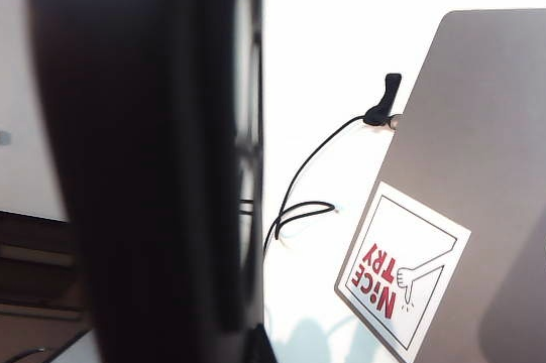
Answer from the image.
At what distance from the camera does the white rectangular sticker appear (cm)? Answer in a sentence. From the viewpoint of this photo, the white rectangular sticker is 30.8 centimeters away.
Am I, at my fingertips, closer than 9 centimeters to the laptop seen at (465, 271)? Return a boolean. false
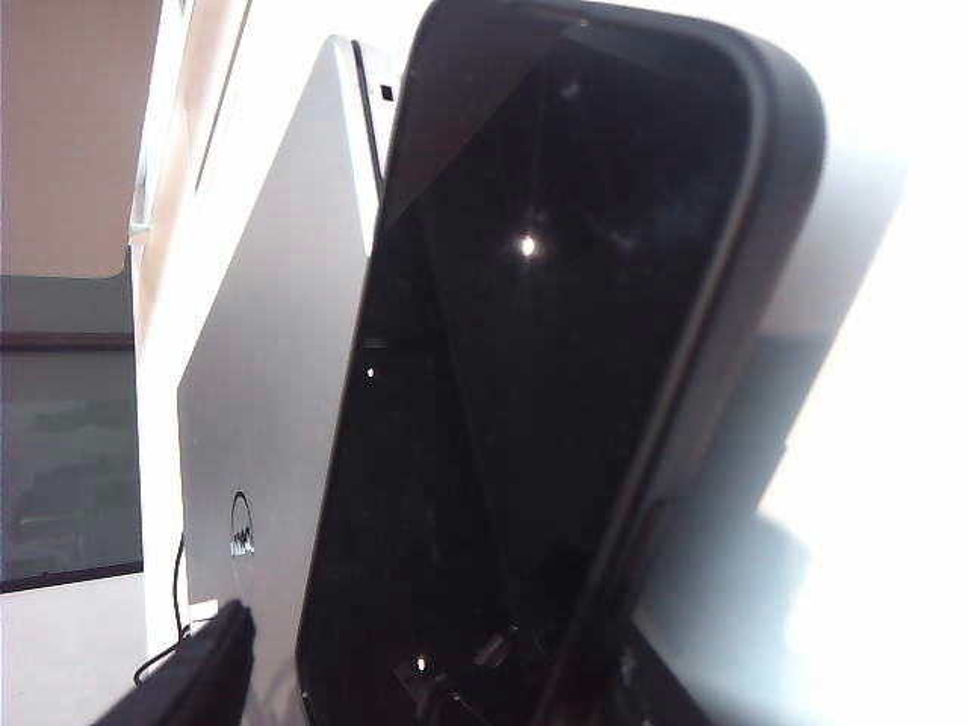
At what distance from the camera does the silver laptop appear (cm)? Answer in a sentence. From the viewpoint of this photo, the silver laptop is 24.6 centimeters away.
